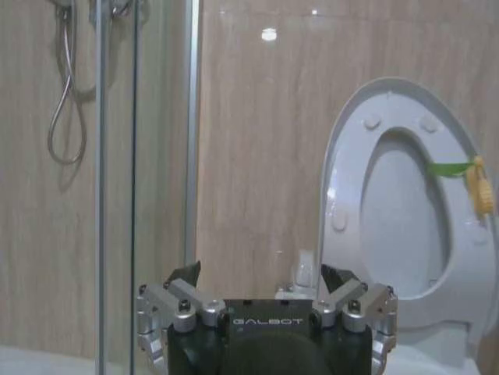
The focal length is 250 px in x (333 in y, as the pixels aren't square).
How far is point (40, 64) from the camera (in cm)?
95.0
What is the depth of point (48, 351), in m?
0.977
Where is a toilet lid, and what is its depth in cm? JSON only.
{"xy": [401, 226], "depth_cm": 63.2}
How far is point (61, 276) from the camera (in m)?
0.972
